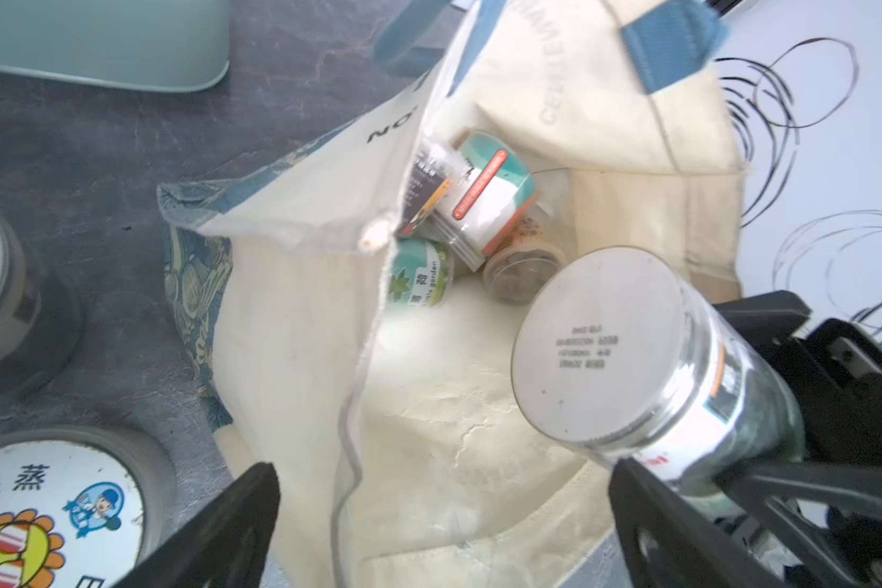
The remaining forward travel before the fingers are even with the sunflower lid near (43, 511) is 2 centimetres.
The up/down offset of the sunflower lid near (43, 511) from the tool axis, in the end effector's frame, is 5 centimetres down.
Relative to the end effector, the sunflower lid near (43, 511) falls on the left.
